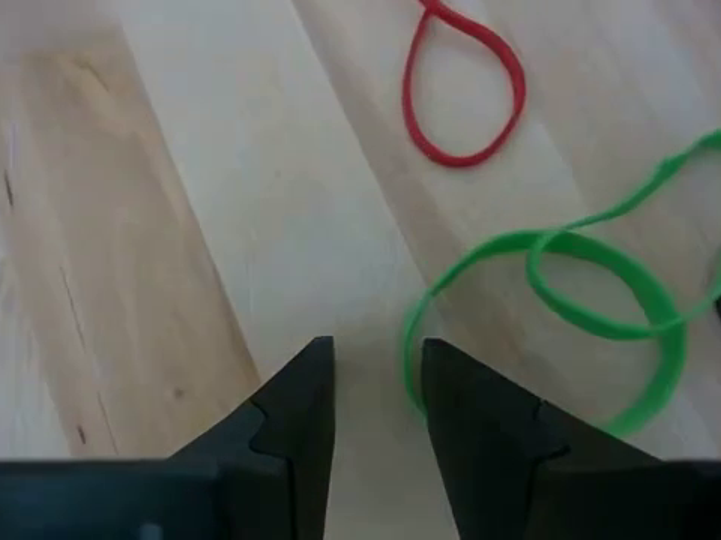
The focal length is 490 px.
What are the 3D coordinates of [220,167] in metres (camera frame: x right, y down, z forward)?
(-0.034, -0.025, 0.117)

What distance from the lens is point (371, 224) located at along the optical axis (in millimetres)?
118

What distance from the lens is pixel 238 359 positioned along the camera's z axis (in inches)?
4.29

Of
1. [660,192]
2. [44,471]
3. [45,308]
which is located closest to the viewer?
[44,471]

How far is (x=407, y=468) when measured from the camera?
10.8 centimetres

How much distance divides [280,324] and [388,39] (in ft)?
0.260

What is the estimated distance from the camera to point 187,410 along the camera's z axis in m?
0.106

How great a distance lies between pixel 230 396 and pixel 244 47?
0.087m

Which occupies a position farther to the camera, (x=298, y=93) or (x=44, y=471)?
(x=298, y=93)

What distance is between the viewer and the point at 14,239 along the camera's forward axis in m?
0.109

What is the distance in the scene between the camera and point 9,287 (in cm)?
10.6

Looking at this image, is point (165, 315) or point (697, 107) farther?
point (697, 107)

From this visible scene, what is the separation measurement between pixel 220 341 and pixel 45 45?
0.287 feet

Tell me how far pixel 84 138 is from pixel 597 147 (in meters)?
0.129

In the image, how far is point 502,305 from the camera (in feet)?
0.386

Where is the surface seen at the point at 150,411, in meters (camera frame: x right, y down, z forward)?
(-0.047, 0.031, 0.105)

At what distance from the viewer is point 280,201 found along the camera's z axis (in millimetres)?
117
